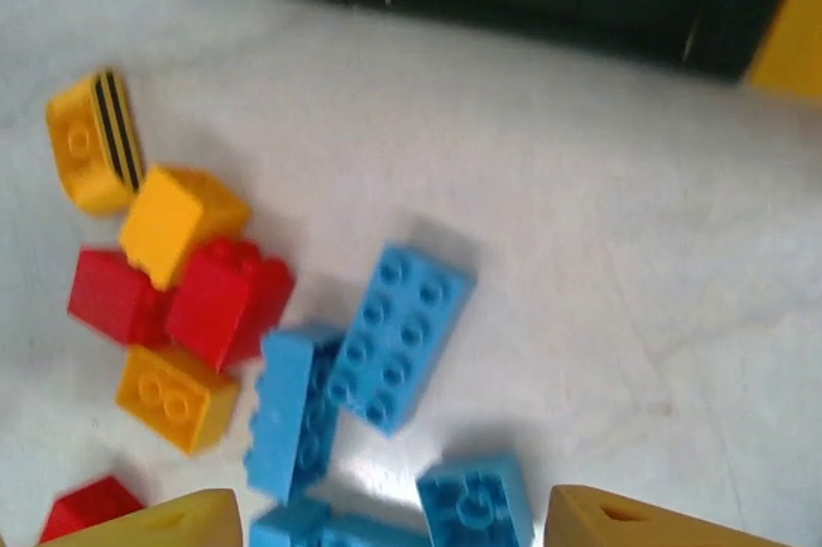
If the blue square brick located at 476,507 should be pushed away from the red two-stud brick located at 233,295, do the fingers go on its left or right side in the camera image? Answer: Left
Seen from the wrist camera, should the robot steer its gripper left or right to retreat from the red two-stud brick located at 233,295? Answer: Right
